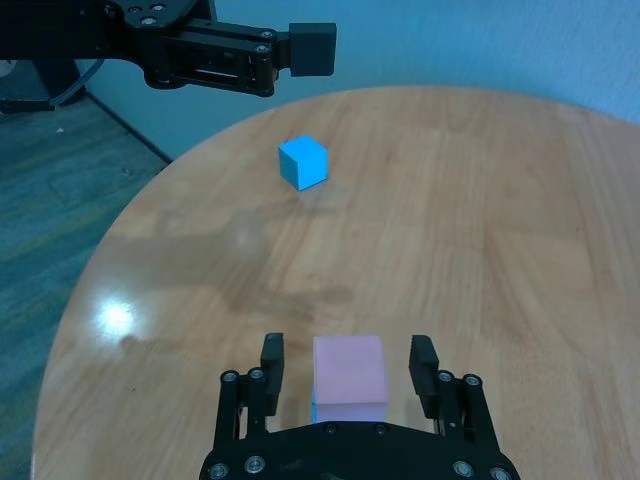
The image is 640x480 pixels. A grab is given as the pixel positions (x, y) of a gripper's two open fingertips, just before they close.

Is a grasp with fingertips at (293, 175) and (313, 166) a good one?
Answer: No

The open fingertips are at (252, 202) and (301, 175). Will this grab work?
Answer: No

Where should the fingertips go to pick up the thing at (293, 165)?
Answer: [[277, 193], [333, 156]]

